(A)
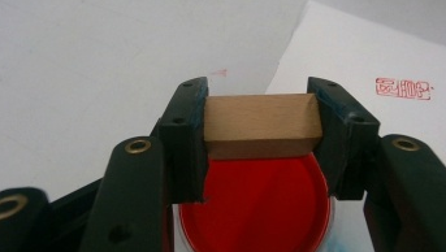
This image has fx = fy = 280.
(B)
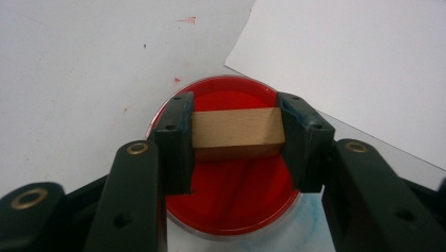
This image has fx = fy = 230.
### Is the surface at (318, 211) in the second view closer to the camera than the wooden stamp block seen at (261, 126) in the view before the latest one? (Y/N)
N

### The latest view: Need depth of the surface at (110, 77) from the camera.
5.4 inches

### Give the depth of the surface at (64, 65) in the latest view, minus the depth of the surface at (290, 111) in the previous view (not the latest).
2.2 inches

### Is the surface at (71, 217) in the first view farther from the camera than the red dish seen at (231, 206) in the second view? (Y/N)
N

